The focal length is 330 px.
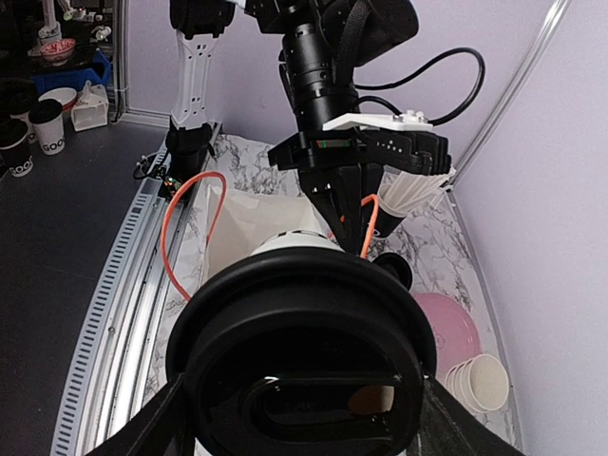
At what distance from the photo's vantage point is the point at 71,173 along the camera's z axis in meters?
0.620

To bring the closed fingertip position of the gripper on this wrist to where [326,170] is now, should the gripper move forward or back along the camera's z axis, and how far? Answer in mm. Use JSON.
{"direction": "forward", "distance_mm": 155}

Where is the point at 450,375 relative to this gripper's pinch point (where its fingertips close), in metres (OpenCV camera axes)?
(0.234, 0.176, 0.331)

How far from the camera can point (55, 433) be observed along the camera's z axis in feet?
1.034

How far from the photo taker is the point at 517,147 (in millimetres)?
712

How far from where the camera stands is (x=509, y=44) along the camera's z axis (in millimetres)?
648

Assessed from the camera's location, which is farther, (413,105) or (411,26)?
(413,105)

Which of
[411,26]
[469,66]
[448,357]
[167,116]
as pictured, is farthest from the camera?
[167,116]

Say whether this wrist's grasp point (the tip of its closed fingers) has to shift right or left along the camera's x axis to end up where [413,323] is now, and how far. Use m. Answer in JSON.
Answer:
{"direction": "right", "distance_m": 0.033}

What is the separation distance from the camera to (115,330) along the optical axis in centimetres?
45.0

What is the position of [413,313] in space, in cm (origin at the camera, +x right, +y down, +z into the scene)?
(3.4, 2.5, 8.8)

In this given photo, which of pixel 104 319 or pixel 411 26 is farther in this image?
pixel 104 319

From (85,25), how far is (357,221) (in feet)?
4.244

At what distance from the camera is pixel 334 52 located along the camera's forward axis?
0.752ft

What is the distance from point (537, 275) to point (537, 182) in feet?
0.725

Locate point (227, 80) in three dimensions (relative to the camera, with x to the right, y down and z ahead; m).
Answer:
(-0.178, -0.378, 0.782)

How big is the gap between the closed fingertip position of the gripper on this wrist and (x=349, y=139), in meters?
0.193

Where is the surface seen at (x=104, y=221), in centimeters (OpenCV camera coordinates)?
(-37.7, -0.8, 57.2)

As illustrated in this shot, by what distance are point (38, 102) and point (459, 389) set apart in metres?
1.009

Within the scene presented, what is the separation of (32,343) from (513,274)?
3.249ft

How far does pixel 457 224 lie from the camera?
0.862m

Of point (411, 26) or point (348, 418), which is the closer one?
point (348, 418)

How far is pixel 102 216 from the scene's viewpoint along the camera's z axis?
0.578 metres

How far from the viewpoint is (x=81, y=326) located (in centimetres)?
43.4

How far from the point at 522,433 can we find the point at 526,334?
0.224 m

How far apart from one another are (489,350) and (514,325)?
0.090m

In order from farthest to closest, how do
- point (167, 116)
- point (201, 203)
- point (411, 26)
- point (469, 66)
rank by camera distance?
point (167, 116) → point (469, 66) → point (201, 203) → point (411, 26)
